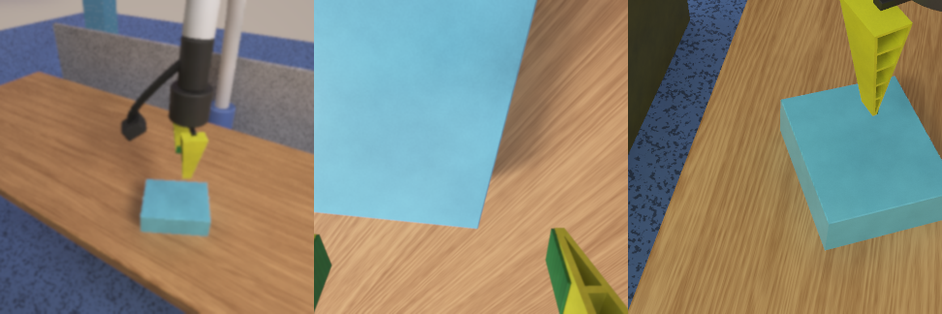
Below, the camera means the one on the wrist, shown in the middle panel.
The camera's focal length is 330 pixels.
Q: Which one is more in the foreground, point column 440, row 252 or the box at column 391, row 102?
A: That would be the box at column 391, row 102.
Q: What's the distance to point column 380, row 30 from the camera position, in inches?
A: 5.1 in from the camera.
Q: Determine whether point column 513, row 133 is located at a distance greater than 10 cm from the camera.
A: Yes
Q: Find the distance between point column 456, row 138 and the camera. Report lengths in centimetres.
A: About 15.7 cm from the camera.
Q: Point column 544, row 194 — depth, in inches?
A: Somewhere near 9.2 in.
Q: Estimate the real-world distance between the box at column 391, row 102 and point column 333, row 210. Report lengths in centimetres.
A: Somewhere around 7.5 cm.
